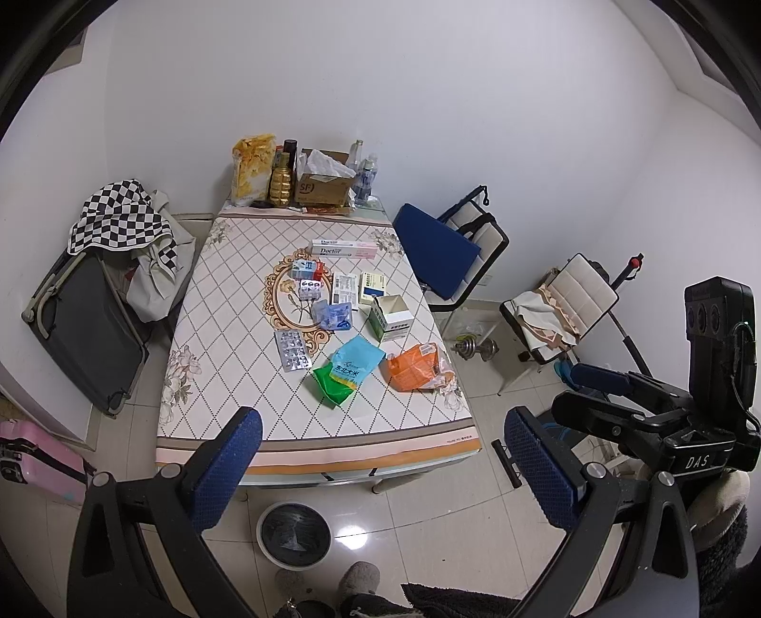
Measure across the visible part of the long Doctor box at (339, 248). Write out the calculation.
True size: about 21.4 cm
Endpoints: (310, 248), (377, 250)
Apparent size = sqrt((377 - 310)^2 + (250 - 248)^2) = 67 px
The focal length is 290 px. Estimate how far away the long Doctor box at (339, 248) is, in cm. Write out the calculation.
Distance = focal length * true size / apparent size = 290 * 21.4 / 67 = 92.6 cm
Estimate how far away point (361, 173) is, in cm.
109.2
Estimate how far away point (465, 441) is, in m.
0.590
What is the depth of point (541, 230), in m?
1.613
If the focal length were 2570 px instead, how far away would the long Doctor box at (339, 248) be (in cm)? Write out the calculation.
Distance = focal length * true size / apparent size = 2570 * 21.4 / 67 = 820.9 cm
